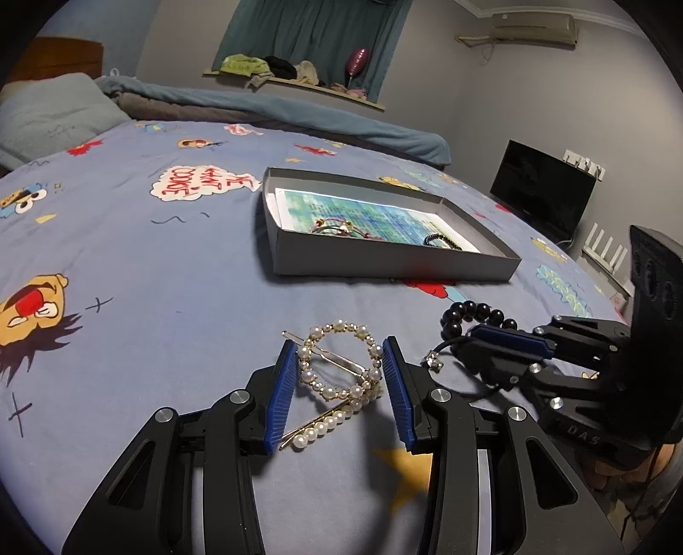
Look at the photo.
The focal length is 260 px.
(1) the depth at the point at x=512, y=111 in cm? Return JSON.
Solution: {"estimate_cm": 141.1}
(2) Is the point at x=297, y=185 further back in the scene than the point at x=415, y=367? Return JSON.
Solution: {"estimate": true}
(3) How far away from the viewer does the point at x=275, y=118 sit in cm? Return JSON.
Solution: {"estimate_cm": 92.3}
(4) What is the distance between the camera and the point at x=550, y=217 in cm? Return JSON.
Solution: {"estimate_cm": 115.6}
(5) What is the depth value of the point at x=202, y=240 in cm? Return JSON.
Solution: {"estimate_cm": 19.6}
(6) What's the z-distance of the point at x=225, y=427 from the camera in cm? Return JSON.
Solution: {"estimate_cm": 6.1}
